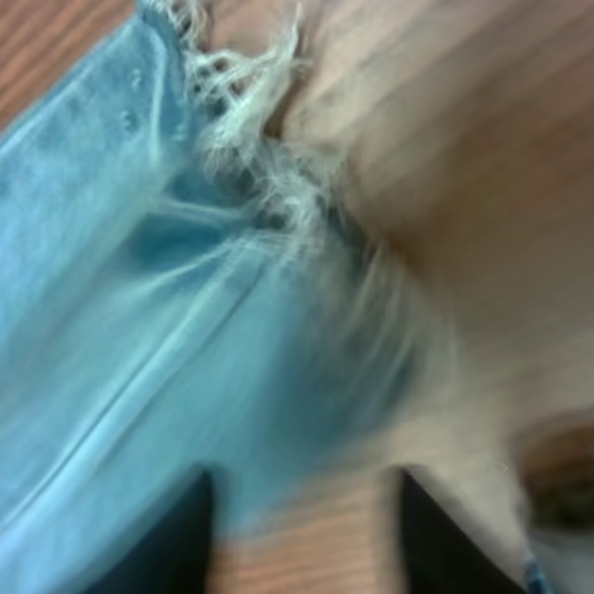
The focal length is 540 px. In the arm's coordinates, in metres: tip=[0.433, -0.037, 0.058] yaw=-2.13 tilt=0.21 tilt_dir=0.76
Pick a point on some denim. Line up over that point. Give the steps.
Denim: pixel (83, 345)
Going straight down, the gripper lands at: (352, 326)
Offset right in the image ≈ -0.092 m
Offset up in the image ≈ -0.017 m
Image right, in the arm's axes = (cos(yaw), sin(yaw)) = (cos(-2.13), sin(-2.13)) = (-0.531, -0.848)
Image up, in the arm's axes = (-sin(yaw), cos(yaw)) = (0.848, -0.531)
Move = offset right × image right + offset up × image up = -0.092 × (-0.531, -0.848) + (-0.017) × (0.848, -0.531) = (0.034, 0.087) m
Target = tip + move = (0.433, -0.037) + (0.034, 0.087) = (0.467, 0.050) m
Length of the move = √(0.034² + 0.087²) = 0.093 m
Already lined up (within 0.02 m)? 0.093 ≥ 0.02, so no
